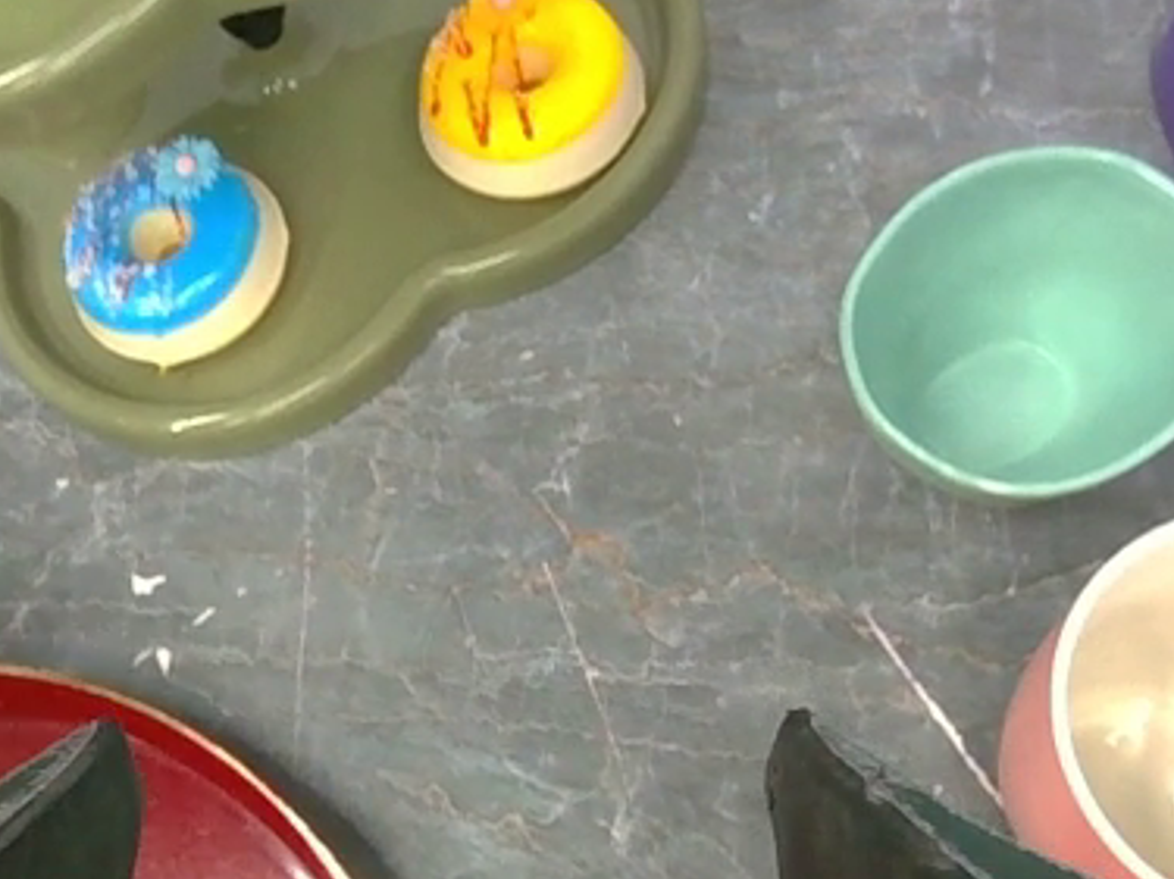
(1) Tell me which is smaller in real life, the mug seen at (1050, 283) or the blue-iced sprinkle donut. Answer in JSON.
Solution: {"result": "blue-iced sprinkle donut"}
(2) Using the wrist camera's axes, express the position of the mug seen at (1050, 283) relative to the blue-iced sprinkle donut seen at (164, 223) as left/right, up/down and forward/back distances. Report lengths in mm. Positive means right and up and forward. Answer in JSON.
Solution: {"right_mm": 250, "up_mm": -31, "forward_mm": -54}
